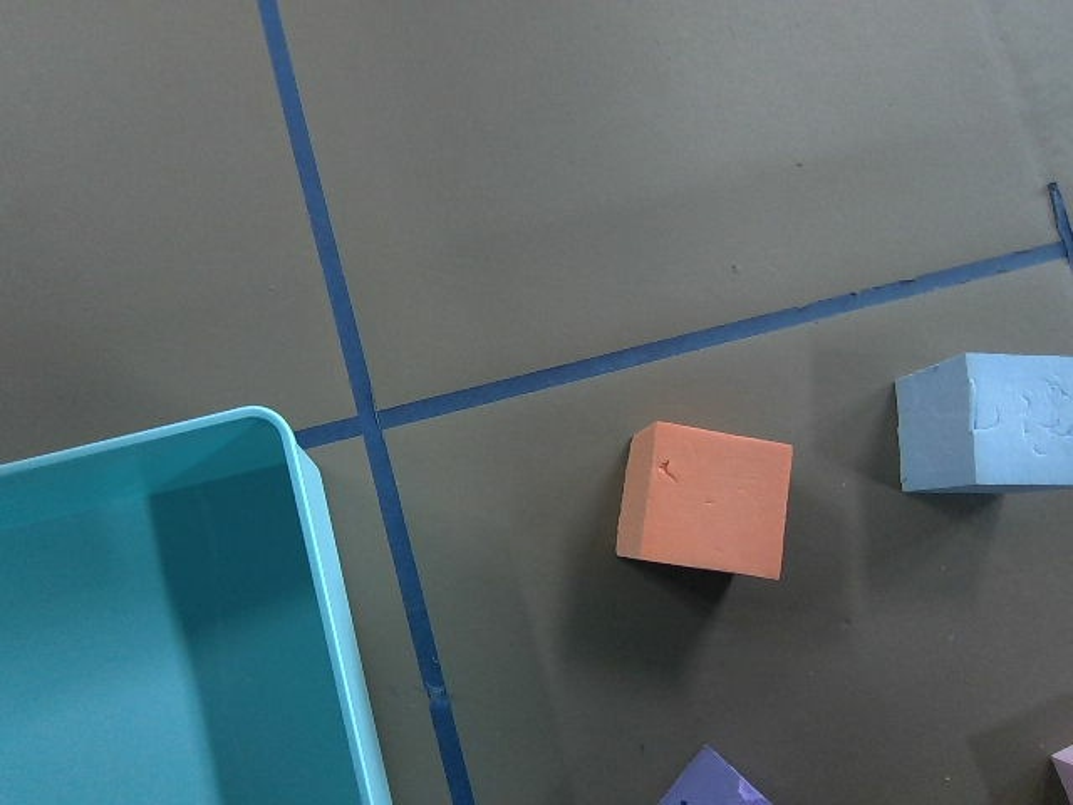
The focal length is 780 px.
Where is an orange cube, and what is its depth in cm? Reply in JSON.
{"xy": [706, 493], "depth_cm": 34.1}
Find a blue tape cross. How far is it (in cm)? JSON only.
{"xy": [356, 361], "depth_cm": 39.3}
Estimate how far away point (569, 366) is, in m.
0.40
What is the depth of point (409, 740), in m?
0.37
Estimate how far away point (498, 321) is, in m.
0.40
